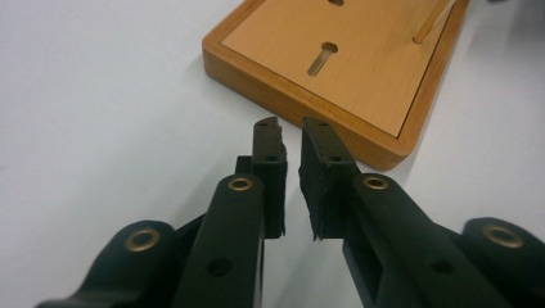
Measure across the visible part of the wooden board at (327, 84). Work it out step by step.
Real span ≈ 12.1 cm
Endpoints: (226, 84), (437, 84)
Apparent span = 437 - 226 = 211 px
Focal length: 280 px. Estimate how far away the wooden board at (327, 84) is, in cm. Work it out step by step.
Depth = focal length × real span / apparent span = 280 × 12.1 / 211 = 16.1 cm
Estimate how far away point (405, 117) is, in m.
0.146
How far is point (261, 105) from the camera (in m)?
0.161
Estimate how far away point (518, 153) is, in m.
0.167
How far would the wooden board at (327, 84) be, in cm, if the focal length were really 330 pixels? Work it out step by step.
Depth = focal length × real span / apparent span = 330 × 12.1 / 211 = 18.9 cm
